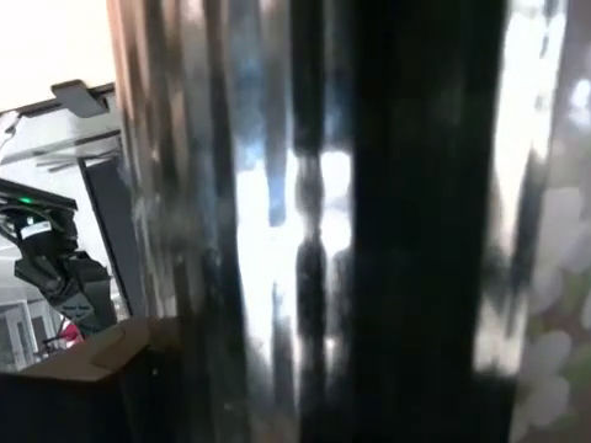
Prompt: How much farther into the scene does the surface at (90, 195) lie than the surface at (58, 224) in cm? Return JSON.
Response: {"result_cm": 186.1}

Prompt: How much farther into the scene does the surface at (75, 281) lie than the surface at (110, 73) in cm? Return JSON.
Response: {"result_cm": 22.0}

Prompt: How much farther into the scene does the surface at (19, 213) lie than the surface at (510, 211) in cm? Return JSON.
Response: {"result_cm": 52.3}

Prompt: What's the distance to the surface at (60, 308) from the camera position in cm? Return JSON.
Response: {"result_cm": 57.8}

